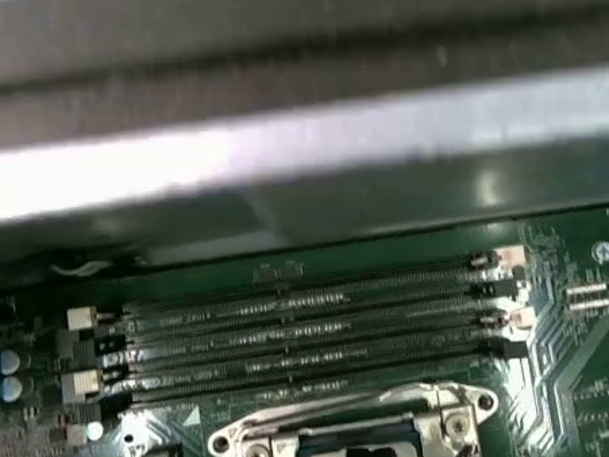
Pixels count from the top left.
<question>Can you estimate how far the cover at (357, 429) is from the spot at pixel (593, 391) in centimeters? A rough figure will do.</question>
<answer>approximately 9 cm</answer>
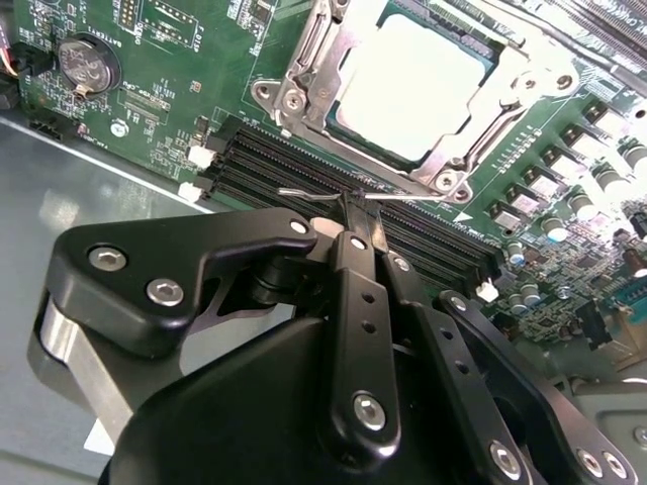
<question>Can you estimate how far the cpu cover at (304, 56) is from the spot at pixel (32, 350) in centimeters? A rough figure will do.</question>
<answer>approximately 12 cm</answer>
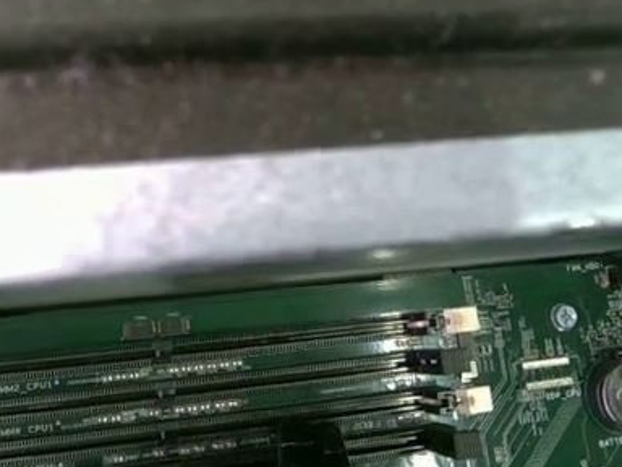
<question>Can you estimate how far the case wall at (269, 44) is from the spot at pixel (572, 287) in centimeters? A rough figure will do.</question>
<answer>approximately 19 cm</answer>
